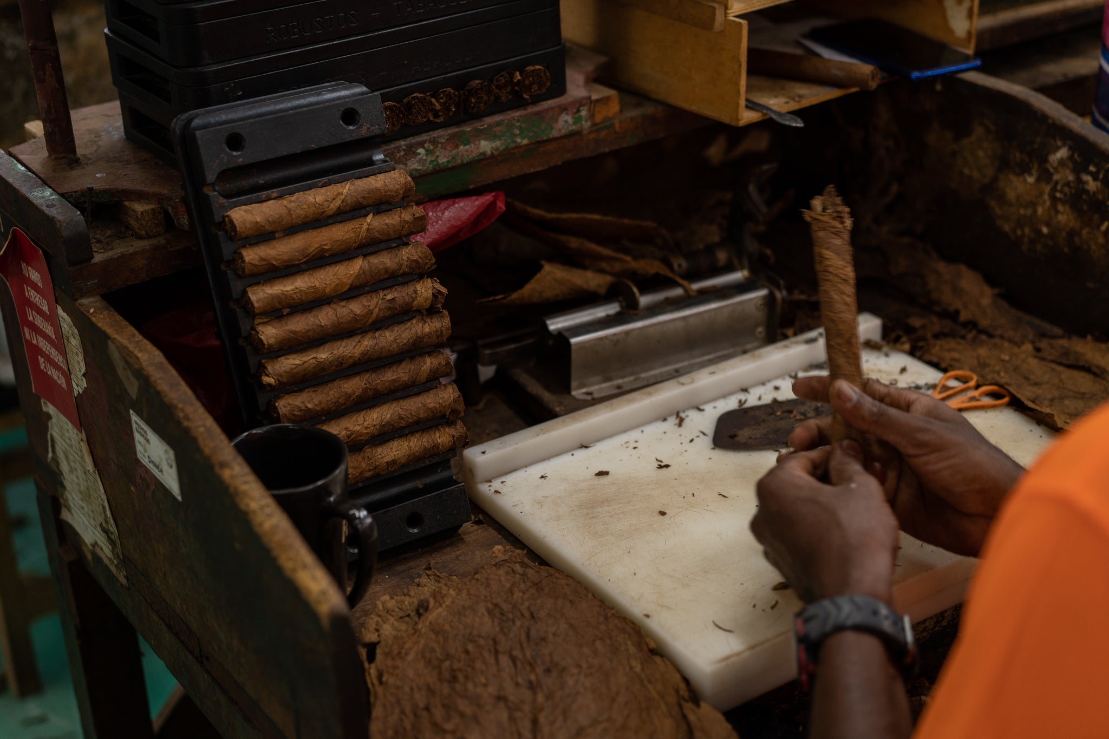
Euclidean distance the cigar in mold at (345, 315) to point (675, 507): 0.250 metres
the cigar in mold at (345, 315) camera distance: 0.999 metres
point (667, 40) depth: 1.202 metres
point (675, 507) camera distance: 1.077 metres
